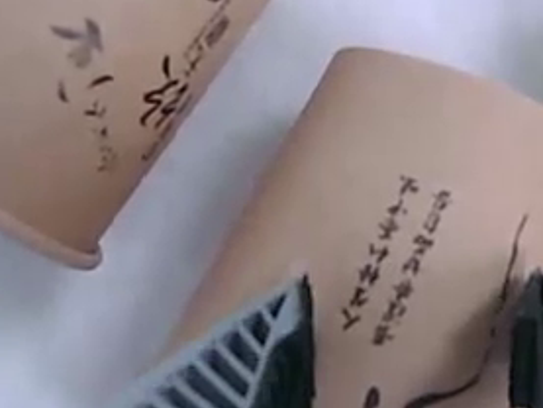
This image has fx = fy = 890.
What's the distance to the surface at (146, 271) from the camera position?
I'd estimate 17 centimetres.

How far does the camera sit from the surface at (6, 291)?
I'd estimate 17 centimetres.

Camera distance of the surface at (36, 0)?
Close to 11 centimetres.

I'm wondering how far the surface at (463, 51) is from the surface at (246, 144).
Approximately 4 centimetres.

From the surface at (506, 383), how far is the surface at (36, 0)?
It comes to 7 centimetres.

